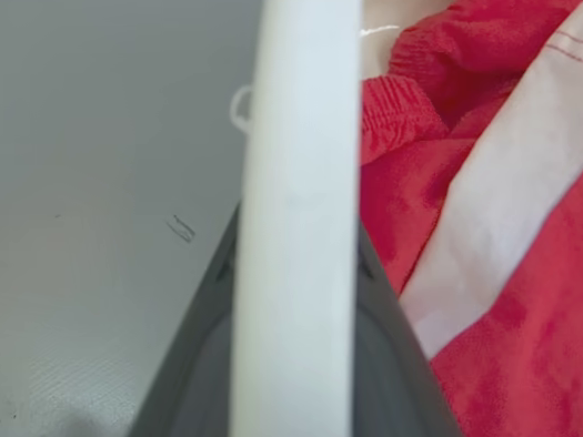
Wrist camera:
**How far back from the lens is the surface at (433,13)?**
6.2 inches.

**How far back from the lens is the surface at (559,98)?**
5.4 inches.

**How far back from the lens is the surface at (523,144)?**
5.5 inches.

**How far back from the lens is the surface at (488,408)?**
5.4 inches.

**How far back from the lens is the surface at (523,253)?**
5.4 inches.

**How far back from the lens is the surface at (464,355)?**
5.5 inches.

